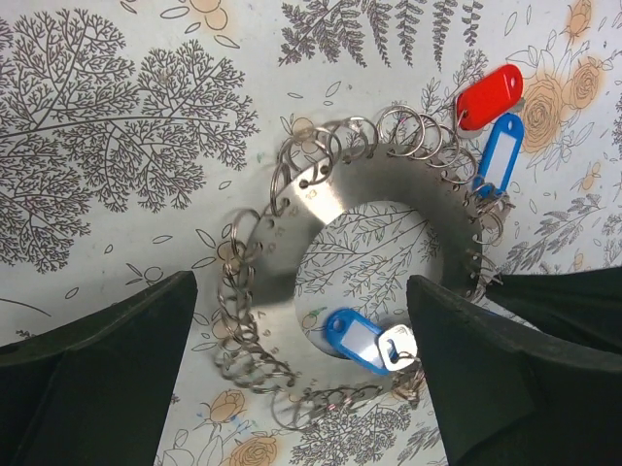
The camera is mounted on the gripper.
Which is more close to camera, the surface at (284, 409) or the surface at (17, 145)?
the surface at (17, 145)
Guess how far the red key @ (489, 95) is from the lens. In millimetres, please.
~194 mm
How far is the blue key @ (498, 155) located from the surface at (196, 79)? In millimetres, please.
~166 mm
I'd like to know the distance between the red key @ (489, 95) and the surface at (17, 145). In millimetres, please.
~207 mm
